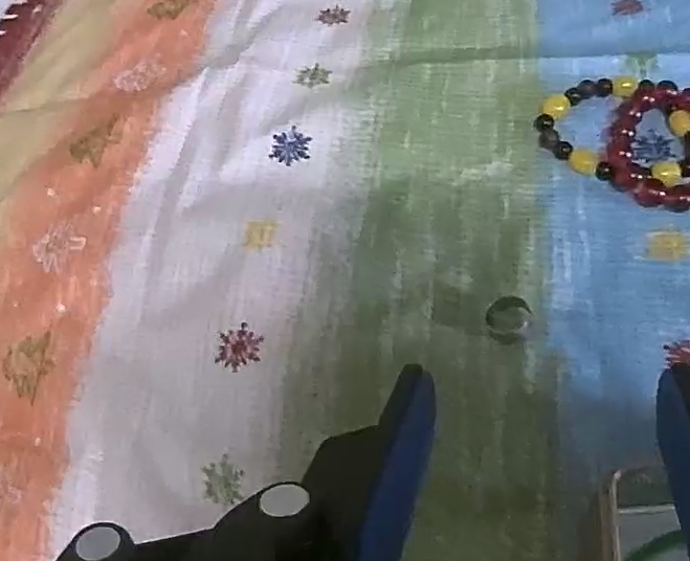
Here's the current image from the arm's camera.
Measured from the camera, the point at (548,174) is 12 in away.
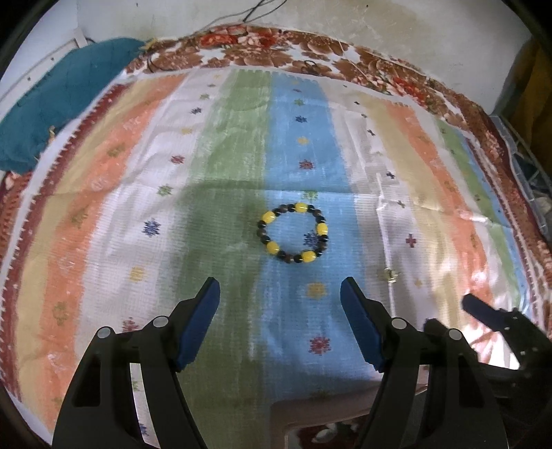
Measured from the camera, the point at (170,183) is 10 in away.
